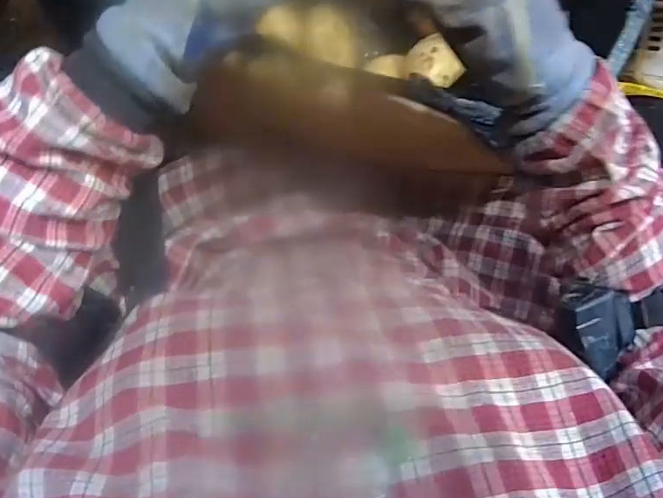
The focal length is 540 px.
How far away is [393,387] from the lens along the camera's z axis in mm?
202

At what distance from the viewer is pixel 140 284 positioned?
0.334m

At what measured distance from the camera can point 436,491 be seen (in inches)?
6.82

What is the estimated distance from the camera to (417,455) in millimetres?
182

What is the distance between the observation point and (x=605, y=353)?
11.11 inches

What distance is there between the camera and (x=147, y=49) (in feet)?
0.756
